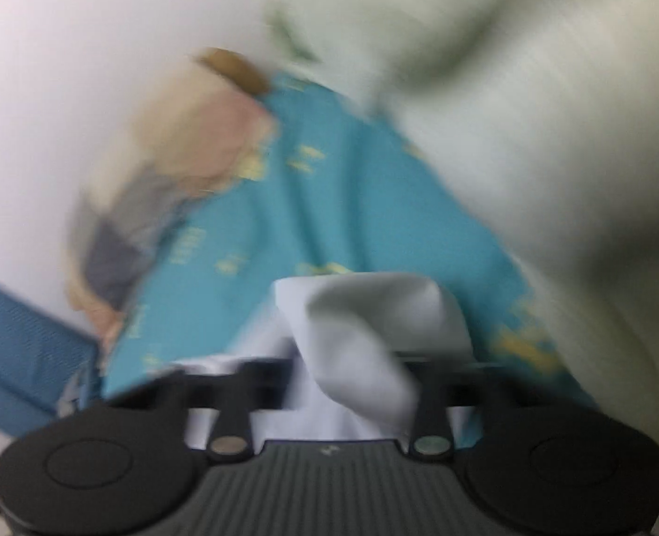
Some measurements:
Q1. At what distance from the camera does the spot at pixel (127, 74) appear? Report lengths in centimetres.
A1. 77.0 cm

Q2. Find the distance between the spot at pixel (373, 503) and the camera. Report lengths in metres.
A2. 0.044 m

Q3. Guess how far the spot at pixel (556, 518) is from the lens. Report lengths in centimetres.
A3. 3.3 cm

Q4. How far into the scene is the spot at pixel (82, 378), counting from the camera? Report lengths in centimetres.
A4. 86.2 cm

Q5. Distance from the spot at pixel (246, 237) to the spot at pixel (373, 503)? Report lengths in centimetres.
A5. 43.3 cm

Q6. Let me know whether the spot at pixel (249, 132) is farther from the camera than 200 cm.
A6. no

